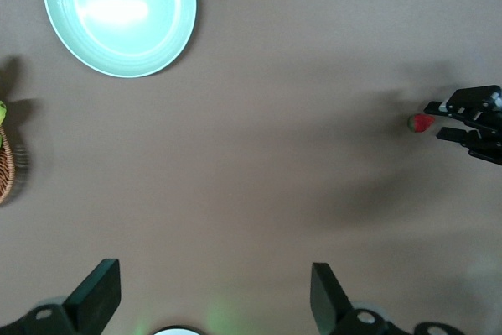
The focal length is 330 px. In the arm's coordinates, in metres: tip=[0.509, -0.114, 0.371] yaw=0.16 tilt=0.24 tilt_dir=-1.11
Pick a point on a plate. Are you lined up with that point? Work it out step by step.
Plate: at (121, 8)
Where the gripper would land: (212, 122)
Error right in the picture ≈ -0.119 m
Error up in the picture ≈ 0.169 m
Picture right, in the arm's axes = (cos(yaw), sin(yaw)) = (cos(0.16), sin(0.16)) = (0.987, 0.159)
Picture up, in the arm's axes = (-sin(yaw), cos(yaw)) = (-0.159, 0.987)
Move = error right × picture right + error up × picture up = -0.119 × (0.987, 0.159) + 0.169 × (-0.159, 0.987) = (-0.144, 0.148) m
Goal = tip + move = (0.509, -0.114) + (-0.144, 0.148) = (0.365, 0.034) m
Length of the move = √((-0.144)² + 0.148²) = 0.206 m
Lined up (within 0.02 m)? 0.206 ≥ 0.02, so no
